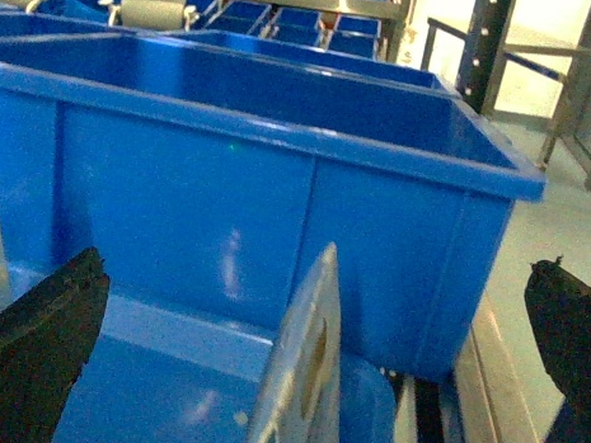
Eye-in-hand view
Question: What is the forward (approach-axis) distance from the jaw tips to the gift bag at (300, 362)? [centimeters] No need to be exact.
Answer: approximately 3 centimetres

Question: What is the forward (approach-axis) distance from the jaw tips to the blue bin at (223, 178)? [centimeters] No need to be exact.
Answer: approximately 22 centimetres

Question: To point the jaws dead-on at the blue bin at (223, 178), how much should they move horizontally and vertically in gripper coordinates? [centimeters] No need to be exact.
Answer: left by 5 centimetres / down by 12 centimetres

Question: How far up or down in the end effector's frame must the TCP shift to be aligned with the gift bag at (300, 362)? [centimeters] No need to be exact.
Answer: down by 8 centimetres

